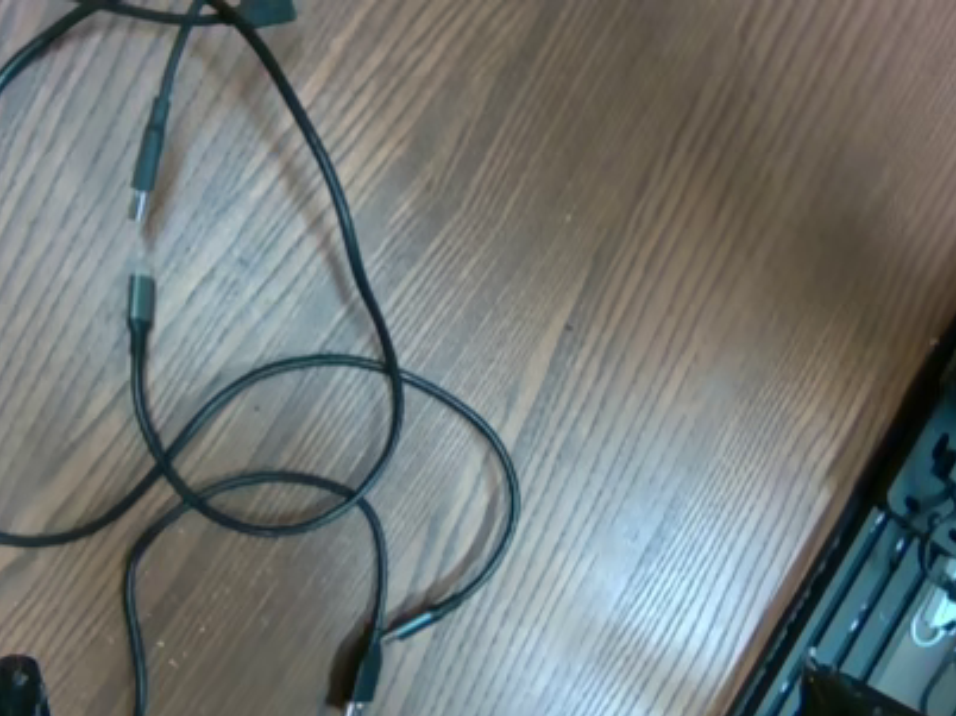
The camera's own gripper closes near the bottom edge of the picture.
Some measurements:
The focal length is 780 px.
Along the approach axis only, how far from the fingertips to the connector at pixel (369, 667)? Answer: 21.6 cm
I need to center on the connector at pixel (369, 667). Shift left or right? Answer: Left
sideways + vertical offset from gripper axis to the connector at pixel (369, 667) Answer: 3.0 cm left / 19.7 cm down
